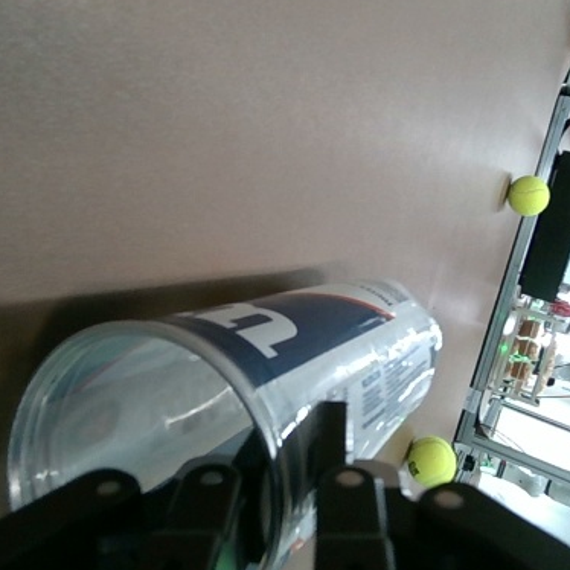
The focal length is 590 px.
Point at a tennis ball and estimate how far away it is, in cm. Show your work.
Pixel: (529, 192)
Opposite edges: (514, 209), (542, 181)
Apparent size = sqrt((542 - 514)^2 + (209 - 181)^2) = 40 px
Physical size ≈ 6.6 cm
Depth = focal length * physical size / apparent size = 590 * 6.6 / 40 = 97.3 cm
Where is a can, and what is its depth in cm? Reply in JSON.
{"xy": [140, 398], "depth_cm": 17.8}
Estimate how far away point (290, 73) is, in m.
0.22
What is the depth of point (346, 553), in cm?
8.8
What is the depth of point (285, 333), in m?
0.16
